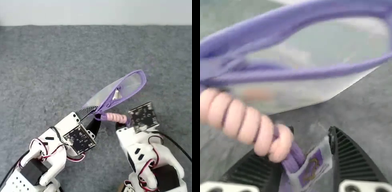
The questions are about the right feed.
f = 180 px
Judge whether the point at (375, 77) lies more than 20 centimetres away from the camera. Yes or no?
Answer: yes
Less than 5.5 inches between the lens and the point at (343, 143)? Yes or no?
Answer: yes
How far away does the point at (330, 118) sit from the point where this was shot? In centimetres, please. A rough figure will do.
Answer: Looks like 28 centimetres.
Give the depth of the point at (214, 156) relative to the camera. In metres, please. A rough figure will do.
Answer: That's 0.24 metres.
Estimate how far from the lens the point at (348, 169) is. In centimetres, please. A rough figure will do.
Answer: About 9 centimetres from the camera.
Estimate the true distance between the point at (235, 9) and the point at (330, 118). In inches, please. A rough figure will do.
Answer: My estimate is 13 inches.
